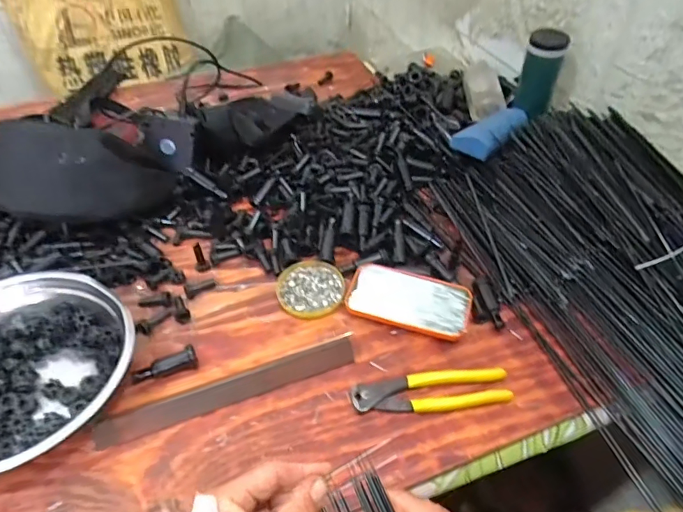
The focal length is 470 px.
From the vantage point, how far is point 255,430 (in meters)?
0.474

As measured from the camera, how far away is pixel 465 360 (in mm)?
530

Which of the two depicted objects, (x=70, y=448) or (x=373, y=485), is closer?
(x=373, y=485)

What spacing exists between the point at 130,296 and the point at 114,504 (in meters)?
0.242

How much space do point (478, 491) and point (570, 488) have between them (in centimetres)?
20.6

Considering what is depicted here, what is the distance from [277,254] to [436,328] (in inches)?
9.18

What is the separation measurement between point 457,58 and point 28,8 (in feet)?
4.048

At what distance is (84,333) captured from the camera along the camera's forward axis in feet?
1.741

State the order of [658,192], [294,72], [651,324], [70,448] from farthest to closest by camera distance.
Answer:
[294,72] → [658,192] → [651,324] → [70,448]

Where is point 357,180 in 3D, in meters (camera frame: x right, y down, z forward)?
(0.024, -0.113, 0.700)

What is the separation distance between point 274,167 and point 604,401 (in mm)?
540

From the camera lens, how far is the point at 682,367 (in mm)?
510

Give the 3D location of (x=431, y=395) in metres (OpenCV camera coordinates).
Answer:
(0.096, 0.148, 0.494)

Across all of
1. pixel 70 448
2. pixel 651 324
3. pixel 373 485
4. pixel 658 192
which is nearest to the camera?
pixel 373 485

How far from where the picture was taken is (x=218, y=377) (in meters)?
0.512

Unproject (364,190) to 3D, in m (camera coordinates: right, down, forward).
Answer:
(0.034, -0.095, 0.681)

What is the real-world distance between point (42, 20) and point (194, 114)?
1075mm

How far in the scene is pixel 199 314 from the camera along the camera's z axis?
573mm

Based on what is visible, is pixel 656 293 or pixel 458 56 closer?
pixel 656 293

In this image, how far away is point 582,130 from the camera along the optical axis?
699 mm

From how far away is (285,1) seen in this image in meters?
1.753

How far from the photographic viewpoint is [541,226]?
64.3 cm

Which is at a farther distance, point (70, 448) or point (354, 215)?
point (354, 215)
